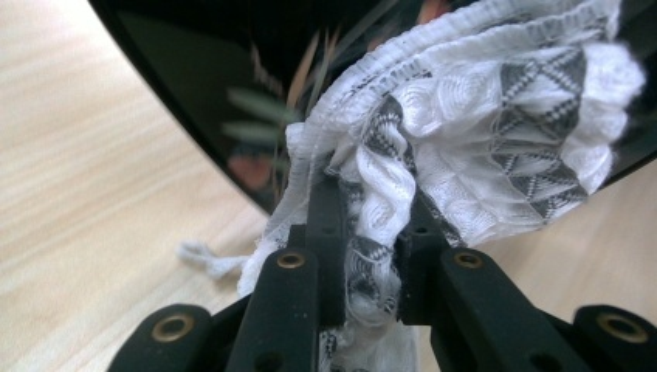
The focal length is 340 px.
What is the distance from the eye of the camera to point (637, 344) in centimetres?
5.1

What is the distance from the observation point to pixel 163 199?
14.7 cm

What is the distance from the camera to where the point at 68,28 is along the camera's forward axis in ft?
0.618

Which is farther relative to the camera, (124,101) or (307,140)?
(124,101)

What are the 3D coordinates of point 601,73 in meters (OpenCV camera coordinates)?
(0.058, -0.024, 0.070)

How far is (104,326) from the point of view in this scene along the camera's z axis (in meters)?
0.119

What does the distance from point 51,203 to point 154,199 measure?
0.039 metres

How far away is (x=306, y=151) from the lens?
0.308 ft

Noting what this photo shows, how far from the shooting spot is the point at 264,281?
0.209 feet

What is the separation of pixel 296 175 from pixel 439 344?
0.185ft

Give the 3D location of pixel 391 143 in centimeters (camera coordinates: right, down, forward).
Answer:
(1.6, -1.1, 8.4)

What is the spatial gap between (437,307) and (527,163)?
0.144 feet

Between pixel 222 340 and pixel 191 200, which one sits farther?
pixel 191 200

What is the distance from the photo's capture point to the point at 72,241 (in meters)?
0.132

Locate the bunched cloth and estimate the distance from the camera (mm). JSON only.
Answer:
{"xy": [479, 132], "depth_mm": 84}

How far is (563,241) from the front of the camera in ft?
0.558

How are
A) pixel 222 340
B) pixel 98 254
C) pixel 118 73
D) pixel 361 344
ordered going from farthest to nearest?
pixel 118 73 → pixel 98 254 → pixel 361 344 → pixel 222 340

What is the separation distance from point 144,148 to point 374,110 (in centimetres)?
12.3
